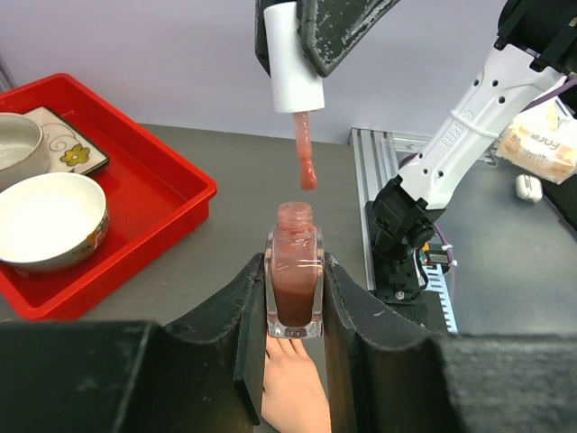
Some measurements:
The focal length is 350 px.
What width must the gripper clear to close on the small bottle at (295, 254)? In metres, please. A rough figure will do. approximately 0.02 metres
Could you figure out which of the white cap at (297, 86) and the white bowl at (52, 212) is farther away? the white bowl
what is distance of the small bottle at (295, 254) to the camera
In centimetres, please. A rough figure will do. approximately 12 centimetres
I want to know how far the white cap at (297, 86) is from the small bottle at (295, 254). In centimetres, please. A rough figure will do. approximately 5 centimetres
